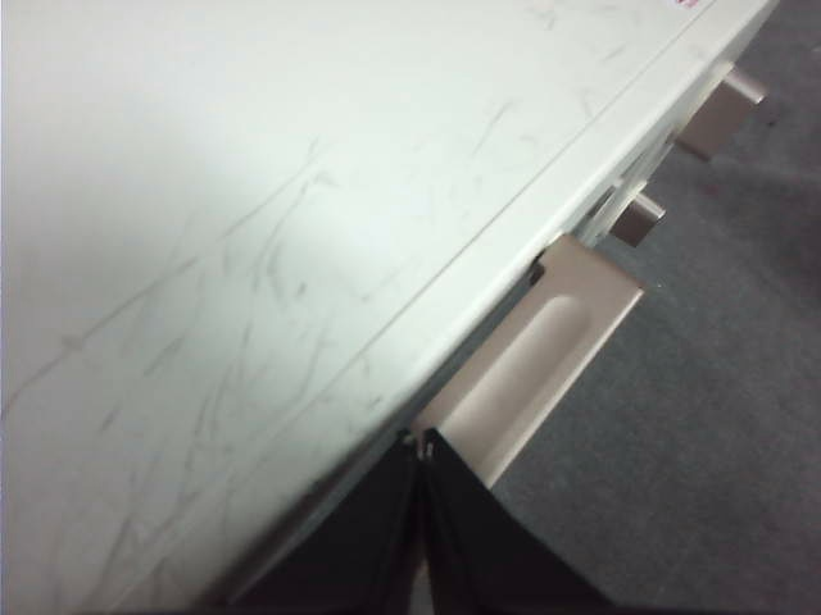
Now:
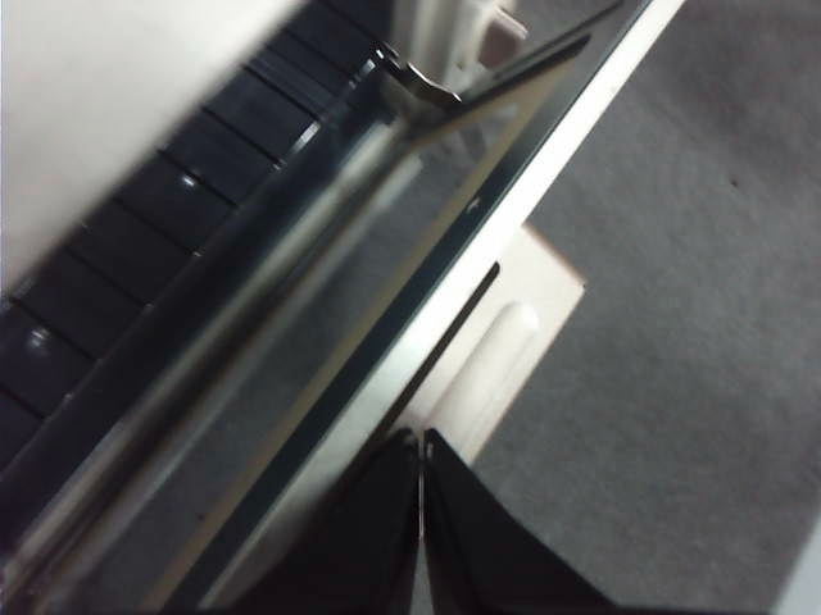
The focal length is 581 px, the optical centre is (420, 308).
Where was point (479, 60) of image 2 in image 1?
[615, 233]
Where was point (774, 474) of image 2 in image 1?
out of view
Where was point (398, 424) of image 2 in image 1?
moved
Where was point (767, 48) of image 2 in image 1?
out of view
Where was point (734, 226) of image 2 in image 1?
out of view
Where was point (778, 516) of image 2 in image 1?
out of view
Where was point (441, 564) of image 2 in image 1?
on the gripper
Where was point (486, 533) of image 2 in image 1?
on the gripper
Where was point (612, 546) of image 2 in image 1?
out of view
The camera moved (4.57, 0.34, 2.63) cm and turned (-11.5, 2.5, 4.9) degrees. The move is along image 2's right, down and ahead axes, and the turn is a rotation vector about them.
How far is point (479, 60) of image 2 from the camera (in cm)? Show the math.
In image 1: (615, 233)
Lens distortion: small
Corrected for the turn = (615, 233) rotated by (11.5, -2.5, -4.9) degrees = (584, 95)
Parallax in x = 584 - 479 = 105 px
Pixels from centre = 584 - 420 = 164 px
Depth = (focal length * move right - pixels from centre * move ahead) / parallax = (581 * 4.57 - 164 * 2.63) / 105 = (2655.17 - 431.32) / 105 = 2223.85 / 105 = 21.2 cm
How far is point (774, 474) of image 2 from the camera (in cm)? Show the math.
In image 1: out of view, so can't triangulate
Estimated depth ≈ 30.6 cm
